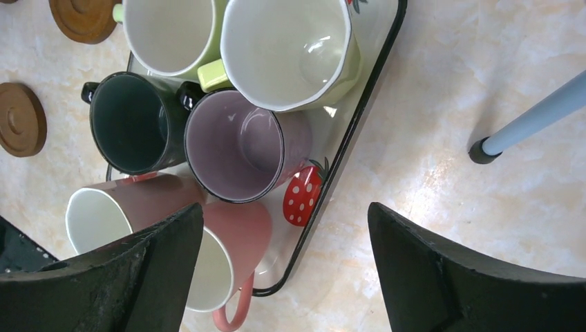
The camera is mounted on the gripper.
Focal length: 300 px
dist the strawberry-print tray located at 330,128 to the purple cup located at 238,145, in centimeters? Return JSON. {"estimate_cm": 9.5}
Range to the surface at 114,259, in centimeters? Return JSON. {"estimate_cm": 7.9}
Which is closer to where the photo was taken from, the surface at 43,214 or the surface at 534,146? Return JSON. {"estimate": "surface at 534,146"}
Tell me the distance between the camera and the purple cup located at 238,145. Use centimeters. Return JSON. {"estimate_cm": 30.7}
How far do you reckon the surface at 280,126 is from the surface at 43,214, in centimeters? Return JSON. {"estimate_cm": 47.6}
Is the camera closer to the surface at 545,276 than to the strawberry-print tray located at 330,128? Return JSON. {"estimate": true}
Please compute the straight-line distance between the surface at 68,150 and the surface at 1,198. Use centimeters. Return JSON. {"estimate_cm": 20.5}
